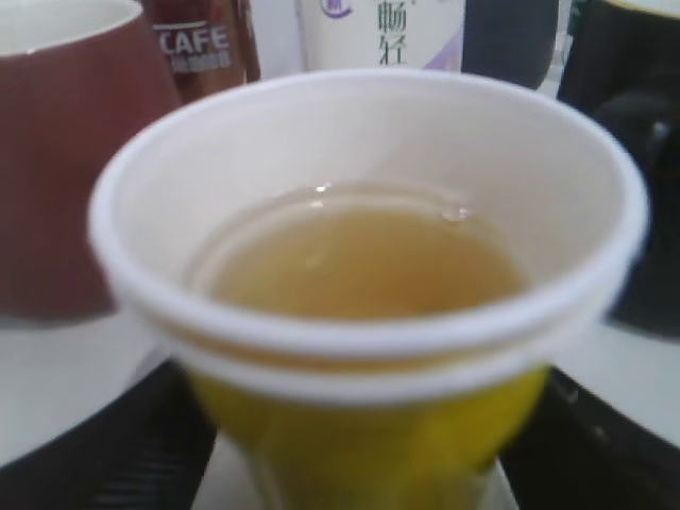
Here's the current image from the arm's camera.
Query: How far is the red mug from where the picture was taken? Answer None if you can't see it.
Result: Depth: 13.8 cm.
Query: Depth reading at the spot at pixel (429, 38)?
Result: Looks like 17.0 cm.
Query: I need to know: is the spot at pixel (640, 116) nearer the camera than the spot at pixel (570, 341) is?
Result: Yes
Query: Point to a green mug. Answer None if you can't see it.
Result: None
